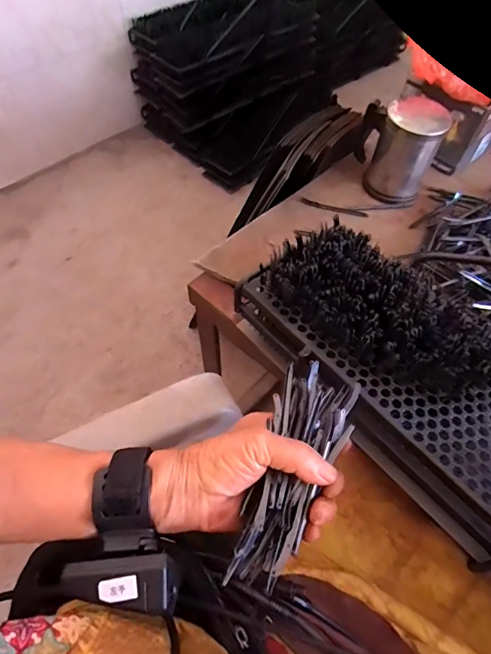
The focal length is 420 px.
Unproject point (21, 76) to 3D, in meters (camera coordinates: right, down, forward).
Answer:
(-0.627, -0.703, 1.169)

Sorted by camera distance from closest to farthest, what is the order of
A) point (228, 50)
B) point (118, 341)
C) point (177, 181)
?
point (118, 341) → point (228, 50) → point (177, 181)

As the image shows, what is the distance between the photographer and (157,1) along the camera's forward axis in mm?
1252

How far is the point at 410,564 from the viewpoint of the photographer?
14.93 inches

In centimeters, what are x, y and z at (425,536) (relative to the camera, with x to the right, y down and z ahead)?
(17.3, 20.2, 40.1)

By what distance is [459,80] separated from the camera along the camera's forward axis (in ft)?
1.760

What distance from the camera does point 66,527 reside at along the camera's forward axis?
0.856 ft

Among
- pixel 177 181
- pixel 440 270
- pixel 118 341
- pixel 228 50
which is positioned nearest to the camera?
pixel 440 270

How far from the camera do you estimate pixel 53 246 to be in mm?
1232

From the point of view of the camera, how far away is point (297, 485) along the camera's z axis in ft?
0.901

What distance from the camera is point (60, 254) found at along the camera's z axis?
4.011 feet

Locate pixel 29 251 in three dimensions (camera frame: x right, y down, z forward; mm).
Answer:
(-627, -220, 1209)

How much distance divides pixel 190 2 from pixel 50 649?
5.092ft

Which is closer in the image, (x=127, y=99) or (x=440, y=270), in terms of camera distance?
(x=440, y=270)

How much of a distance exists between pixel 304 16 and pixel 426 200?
46.13 inches

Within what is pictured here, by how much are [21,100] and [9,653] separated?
139.9cm

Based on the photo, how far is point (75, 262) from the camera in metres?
1.219

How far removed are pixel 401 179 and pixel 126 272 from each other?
837 millimetres

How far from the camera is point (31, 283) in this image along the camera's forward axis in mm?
1168

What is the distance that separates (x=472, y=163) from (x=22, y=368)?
1036 mm

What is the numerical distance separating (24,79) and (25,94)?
0.138ft

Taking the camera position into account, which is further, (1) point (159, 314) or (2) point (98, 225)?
(2) point (98, 225)

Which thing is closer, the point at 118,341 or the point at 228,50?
the point at 118,341
